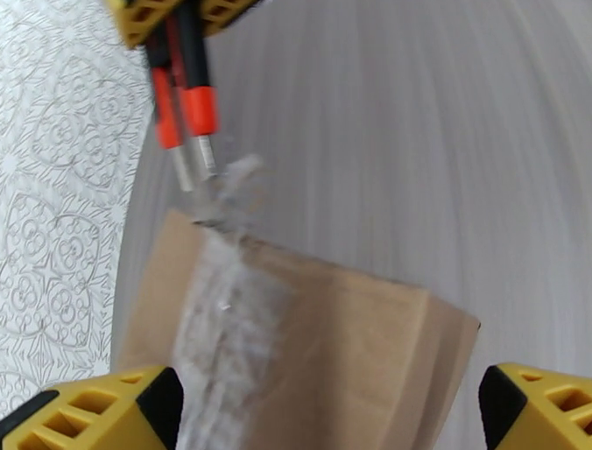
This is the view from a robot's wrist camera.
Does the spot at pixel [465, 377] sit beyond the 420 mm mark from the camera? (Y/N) N
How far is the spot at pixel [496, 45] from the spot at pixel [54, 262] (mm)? 599 mm
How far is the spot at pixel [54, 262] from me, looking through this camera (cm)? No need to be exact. 44 cm
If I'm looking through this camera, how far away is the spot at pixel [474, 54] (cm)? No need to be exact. 28 cm
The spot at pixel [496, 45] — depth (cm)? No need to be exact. 27 cm
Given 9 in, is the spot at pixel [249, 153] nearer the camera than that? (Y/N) N
